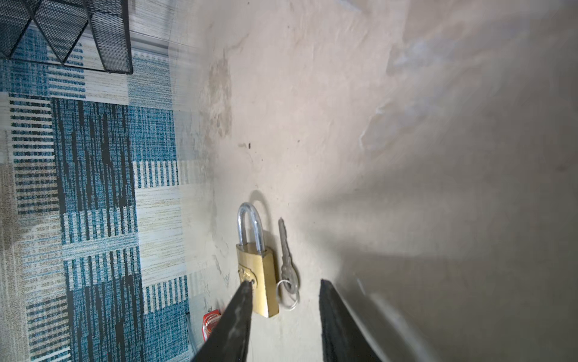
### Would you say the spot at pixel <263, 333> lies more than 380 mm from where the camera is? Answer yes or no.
No.

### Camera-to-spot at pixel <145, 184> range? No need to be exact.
The depth of the spot at pixel <145, 184> is 563 mm.

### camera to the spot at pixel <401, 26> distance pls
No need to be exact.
The spot at pixel <401, 26> lies at roughly 68 mm from the camera.

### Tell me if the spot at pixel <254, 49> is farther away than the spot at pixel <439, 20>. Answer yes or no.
Yes.

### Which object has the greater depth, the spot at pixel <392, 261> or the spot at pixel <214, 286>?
For the spot at pixel <392, 261> versus the spot at pixel <214, 286>, the deeper object is the spot at pixel <214, 286>.

